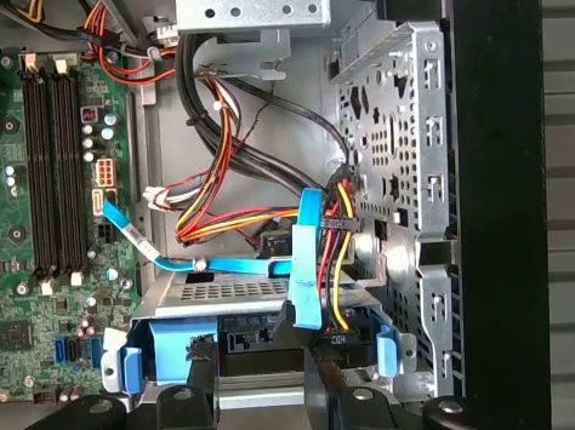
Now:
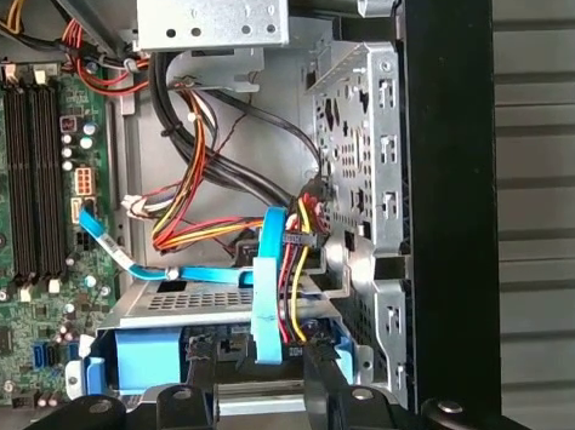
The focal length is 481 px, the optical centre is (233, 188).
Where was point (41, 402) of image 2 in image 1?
[63, 397]
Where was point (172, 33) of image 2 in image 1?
[211, 13]
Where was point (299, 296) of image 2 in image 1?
[338, 283]
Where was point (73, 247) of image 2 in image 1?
[94, 240]
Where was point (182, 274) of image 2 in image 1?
[210, 265]
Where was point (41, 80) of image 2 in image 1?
[62, 69]
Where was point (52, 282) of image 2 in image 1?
[74, 275]
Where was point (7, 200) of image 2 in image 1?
[27, 192]
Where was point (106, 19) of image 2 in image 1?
[131, 5]
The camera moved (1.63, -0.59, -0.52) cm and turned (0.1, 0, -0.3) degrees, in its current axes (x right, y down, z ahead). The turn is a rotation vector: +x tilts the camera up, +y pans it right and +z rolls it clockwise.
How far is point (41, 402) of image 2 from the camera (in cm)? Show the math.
In image 1: (63, 397)
Lens distortion: small
With the camera's turn undone = (63, 397) rotated by (-0.1, 0, 0.3) degrees = (62, 397)
Disparity in x = 62 - 41 = 21 px
Pixels from centre = 62 - 233 = -171 px
Depth = (focal length * move right - pixels from centre * move ahead) / disparity = (481 * 1.63 - (-171) * (-0.52)) / 21 = (784.03 - 88.92) / 21 = 695.11 / 21 = 33.1 cm
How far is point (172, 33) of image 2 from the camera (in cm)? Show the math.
In image 1: (211, 13)
Lens distortion: small
With the camera's turn undone = (211, 13) rotated by (-0.1, 0, 0.3) degrees = (212, 14)
Disparity in x = 212 - 172 = 40 px
Pixels from centre = 212 - 233 = -21 px
Depth = (focal length * move right - pixels from centre * move ahead) / disparity = (481 * 1.63 - (-21) * (-0.52)) / 40 = (784.03 - 10.92) / 40 = 773.11 / 40 = 19.3 cm
